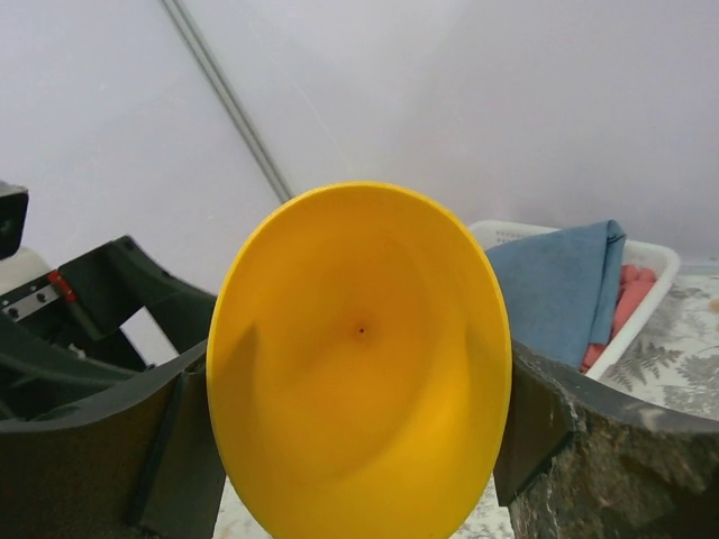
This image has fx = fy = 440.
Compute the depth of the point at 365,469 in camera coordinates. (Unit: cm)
~12.0 cm

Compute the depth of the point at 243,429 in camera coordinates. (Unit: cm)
~10.7 cm

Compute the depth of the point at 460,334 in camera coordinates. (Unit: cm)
~12.6 cm

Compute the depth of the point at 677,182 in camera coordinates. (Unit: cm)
~59.7 cm

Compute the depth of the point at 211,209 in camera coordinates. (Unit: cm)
~95.3 cm

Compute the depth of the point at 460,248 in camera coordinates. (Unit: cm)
~10.6 cm

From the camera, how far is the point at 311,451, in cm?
~12.1 cm

